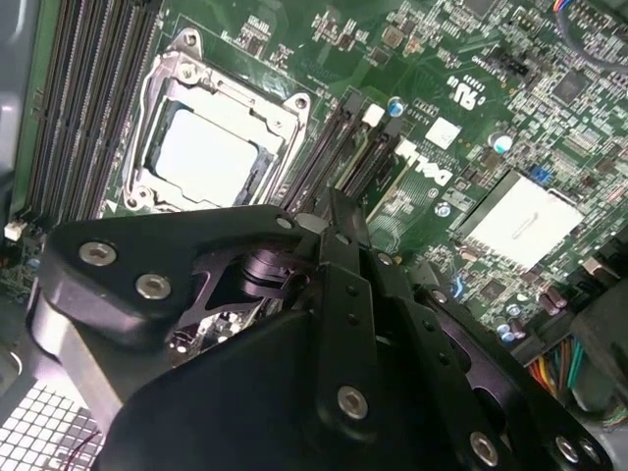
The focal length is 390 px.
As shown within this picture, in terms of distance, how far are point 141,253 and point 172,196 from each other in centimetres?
13.6

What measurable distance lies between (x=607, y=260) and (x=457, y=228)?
0.085m

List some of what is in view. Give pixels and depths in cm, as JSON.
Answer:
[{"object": "socket", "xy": [211, 158], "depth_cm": 19.3}]

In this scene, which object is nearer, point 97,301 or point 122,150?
point 97,301

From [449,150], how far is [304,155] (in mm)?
72

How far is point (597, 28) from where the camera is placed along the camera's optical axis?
0.535 feet

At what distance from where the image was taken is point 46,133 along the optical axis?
0.641ft

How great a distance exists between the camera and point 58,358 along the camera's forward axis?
74mm

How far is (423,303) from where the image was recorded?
12.1 cm

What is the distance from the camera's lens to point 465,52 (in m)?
0.169

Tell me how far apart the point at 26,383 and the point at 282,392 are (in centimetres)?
23.7

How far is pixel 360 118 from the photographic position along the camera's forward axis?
171mm

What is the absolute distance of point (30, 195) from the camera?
21.5 centimetres

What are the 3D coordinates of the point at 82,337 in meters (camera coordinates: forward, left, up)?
(0.067, 0.040, -0.018)

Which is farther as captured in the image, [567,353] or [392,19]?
[567,353]

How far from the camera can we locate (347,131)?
0.617ft

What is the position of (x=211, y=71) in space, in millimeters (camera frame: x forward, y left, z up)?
(174, 45, 72)

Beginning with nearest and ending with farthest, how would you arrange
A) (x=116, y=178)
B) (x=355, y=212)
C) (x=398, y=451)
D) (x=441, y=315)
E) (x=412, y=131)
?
(x=398, y=451) → (x=441, y=315) → (x=355, y=212) → (x=412, y=131) → (x=116, y=178)
